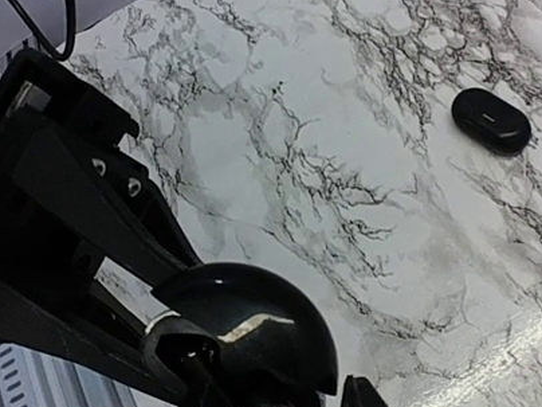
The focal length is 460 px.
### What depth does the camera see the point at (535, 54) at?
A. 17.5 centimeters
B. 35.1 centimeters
B

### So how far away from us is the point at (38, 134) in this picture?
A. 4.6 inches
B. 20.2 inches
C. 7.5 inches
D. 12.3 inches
A

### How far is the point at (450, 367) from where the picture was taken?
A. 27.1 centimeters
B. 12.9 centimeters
A

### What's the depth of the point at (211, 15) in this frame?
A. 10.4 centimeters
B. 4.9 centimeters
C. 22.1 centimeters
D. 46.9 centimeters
D

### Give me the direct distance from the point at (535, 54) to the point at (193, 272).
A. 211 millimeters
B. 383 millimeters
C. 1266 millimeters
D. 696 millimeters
B

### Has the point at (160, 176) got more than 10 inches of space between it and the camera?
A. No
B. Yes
B

